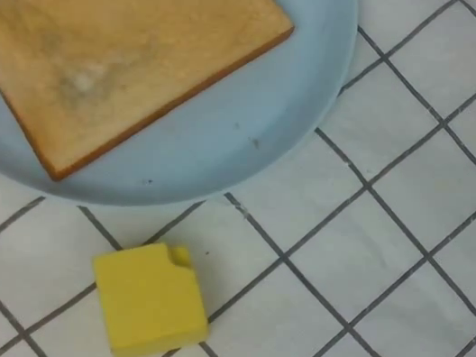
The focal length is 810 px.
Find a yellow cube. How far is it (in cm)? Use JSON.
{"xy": [147, 279], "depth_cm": 29.5}
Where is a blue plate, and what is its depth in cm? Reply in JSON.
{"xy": [219, 139], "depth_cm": 34.4}
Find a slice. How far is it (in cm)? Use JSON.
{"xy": [106, 8], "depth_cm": 32.4}
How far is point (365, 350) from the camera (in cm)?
33.6
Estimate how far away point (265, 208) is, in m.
0.342
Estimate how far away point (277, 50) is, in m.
0.357
